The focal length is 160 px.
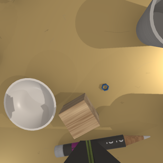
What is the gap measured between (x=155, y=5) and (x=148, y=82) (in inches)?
4.06

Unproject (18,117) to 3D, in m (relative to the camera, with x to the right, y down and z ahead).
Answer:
(-0.100, 0.058, 0.244)

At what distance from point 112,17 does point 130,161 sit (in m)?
0.228

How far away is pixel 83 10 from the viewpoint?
228mm

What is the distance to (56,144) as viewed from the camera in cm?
26.5

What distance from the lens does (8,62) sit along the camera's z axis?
247 mm

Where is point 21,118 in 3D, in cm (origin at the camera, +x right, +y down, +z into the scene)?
(-9.6, 5.9, 24.6)

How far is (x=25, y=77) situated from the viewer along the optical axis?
0.818ft

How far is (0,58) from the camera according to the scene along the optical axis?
9.72 inches

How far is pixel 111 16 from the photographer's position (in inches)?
8.96

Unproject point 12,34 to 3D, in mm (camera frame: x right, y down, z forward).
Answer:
(-107, -73, 240)

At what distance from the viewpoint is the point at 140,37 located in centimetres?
21.3

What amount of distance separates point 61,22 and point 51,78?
0.087 m

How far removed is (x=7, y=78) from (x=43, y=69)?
0.063 meters

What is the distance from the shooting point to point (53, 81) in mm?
248

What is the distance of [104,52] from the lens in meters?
0.236
